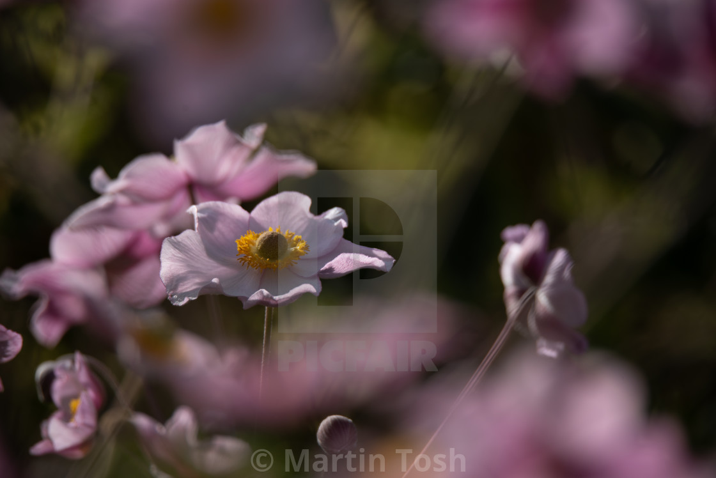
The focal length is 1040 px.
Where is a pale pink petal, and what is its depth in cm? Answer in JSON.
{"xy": [264, 174], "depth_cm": 28.9}
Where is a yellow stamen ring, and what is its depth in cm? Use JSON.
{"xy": [270, 249], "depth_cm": 25.8}
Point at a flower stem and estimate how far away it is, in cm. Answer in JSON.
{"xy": [264, 346], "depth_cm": 25.3}
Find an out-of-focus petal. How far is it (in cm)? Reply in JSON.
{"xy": [130, 211], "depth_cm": 29.3}
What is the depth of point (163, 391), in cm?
35.1
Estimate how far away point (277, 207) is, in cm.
26.4
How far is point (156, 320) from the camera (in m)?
0.346
